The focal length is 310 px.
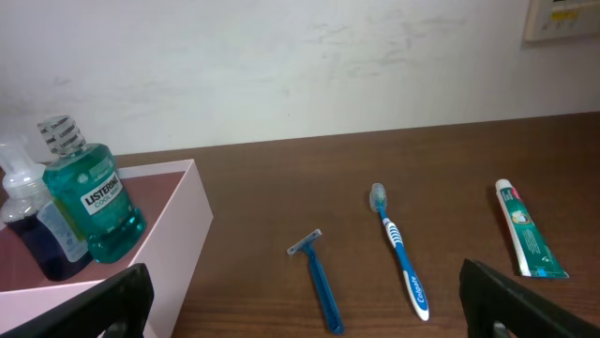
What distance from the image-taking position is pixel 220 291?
1.027ft

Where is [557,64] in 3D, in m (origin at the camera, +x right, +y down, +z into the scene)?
(0.459, -0.183, 0.532)

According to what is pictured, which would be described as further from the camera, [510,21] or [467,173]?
[510,21]

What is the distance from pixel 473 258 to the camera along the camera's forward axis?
30.6 cm

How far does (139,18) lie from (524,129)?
2.380ft

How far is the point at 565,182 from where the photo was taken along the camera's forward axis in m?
0.392

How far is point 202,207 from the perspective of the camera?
1.291 ft

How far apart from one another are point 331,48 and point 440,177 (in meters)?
0.296

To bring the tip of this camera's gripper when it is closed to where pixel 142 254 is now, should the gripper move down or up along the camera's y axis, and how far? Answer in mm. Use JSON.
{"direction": "down", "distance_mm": 36}

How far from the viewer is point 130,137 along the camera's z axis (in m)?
0.672

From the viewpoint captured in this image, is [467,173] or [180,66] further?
[180,66]

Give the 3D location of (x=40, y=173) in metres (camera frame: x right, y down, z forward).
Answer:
(-0.279, 0.006, 0.327)

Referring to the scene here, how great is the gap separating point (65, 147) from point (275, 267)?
258mm

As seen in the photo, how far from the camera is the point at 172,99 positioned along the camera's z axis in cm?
62.3

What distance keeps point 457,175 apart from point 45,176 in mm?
512

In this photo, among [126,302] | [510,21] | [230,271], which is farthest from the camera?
[510,21]

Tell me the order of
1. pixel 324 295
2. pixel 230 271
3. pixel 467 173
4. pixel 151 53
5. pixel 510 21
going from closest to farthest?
pixel 324 295 < pixel 230 271 < pixel 467 173 < pixel 510 21 < pixel 151 53

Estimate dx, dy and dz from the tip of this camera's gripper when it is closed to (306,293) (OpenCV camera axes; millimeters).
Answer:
(9, 88, 202)

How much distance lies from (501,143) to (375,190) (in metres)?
0.273

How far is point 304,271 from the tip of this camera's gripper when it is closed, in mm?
238

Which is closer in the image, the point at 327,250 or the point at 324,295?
the point at 324,295

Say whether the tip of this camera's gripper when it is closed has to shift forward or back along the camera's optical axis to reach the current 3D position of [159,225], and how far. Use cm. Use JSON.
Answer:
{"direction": "forward", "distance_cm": 18.4}

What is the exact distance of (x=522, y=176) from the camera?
417mm

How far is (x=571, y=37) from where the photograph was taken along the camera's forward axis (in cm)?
51.0

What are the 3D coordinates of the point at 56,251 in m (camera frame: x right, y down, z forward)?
(-0.273, 0.094, 0.341)

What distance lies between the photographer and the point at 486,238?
32.8 centimetres

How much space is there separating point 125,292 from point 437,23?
1.938ft
